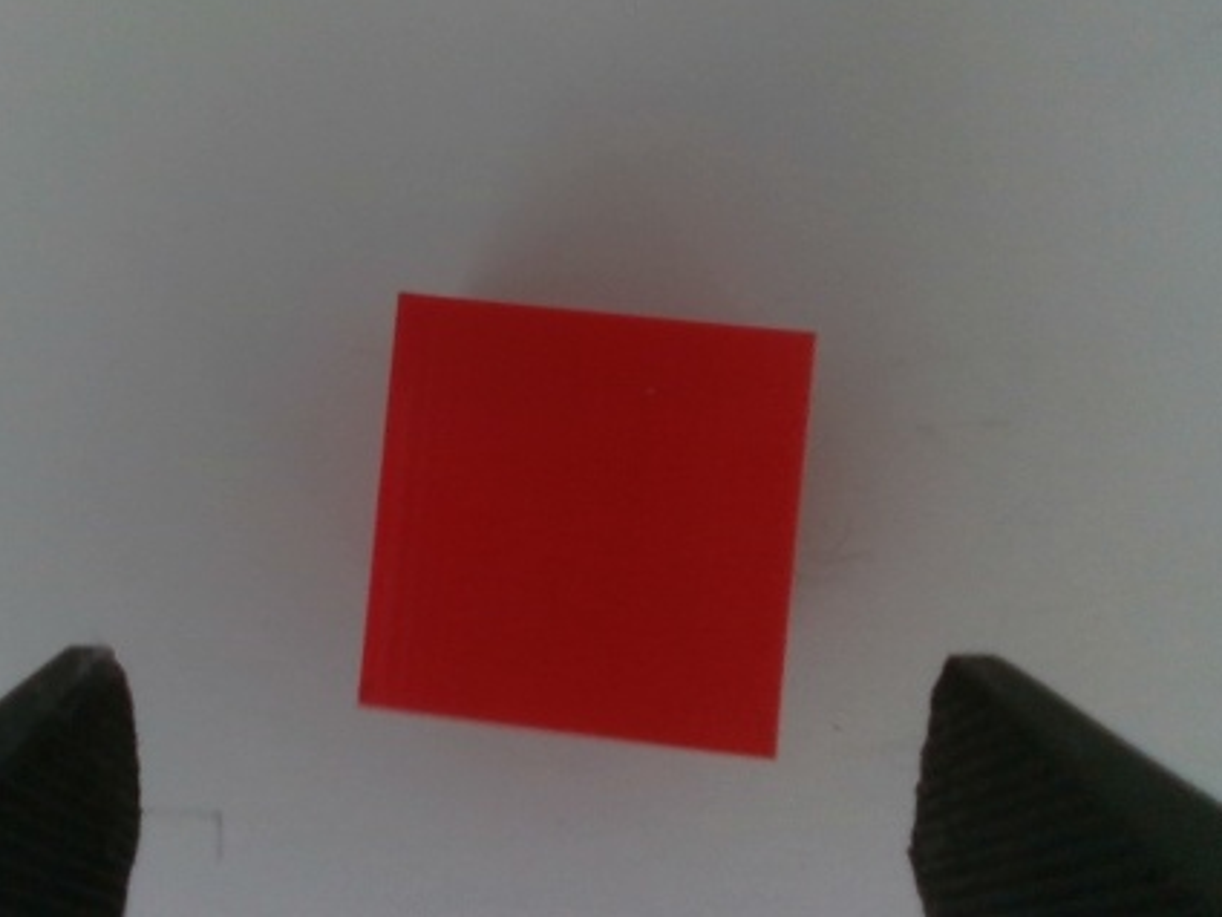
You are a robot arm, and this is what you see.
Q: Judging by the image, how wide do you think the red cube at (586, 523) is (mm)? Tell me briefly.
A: The red cube at (586, 523): about 50 millimetres.
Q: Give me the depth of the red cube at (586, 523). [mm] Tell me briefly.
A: 155 millimetres.
